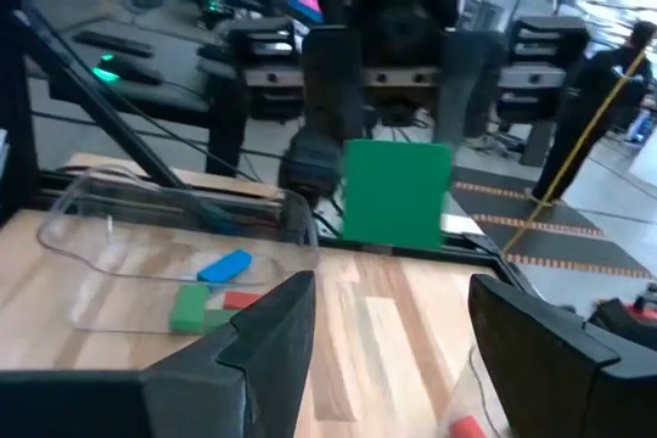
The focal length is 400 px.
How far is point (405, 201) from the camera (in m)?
0.114
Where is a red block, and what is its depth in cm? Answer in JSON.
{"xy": [235, 299], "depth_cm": 46.3}
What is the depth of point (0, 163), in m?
0.452
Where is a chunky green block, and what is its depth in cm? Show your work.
Position in the image: (186, 316)
Edge pixels: (175, 306), (205, 311)
Span in the image = sqrt((205 - 175)^2 + (311 - 306)^2) = 30 px
Physical span ≈ 3.3 cm
Distance from the camera = focal length * physical span / span in the image = 400 * 3.3 / 30 = 44.0 cm
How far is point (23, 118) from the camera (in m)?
0.452
